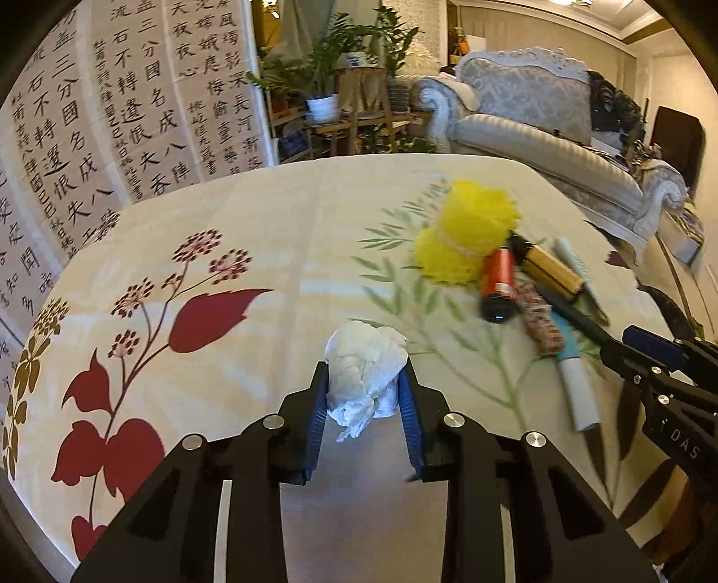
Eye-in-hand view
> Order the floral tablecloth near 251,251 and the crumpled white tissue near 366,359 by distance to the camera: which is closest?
the crumpled white tissue
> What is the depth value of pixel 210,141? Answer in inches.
Looks like 30.1in.
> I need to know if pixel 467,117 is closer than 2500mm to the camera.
yes
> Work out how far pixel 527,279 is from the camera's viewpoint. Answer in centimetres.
It's 18.4cm away.
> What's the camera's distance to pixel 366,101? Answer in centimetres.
I'd estimate 122.4cm.
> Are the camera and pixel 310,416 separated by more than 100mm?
no
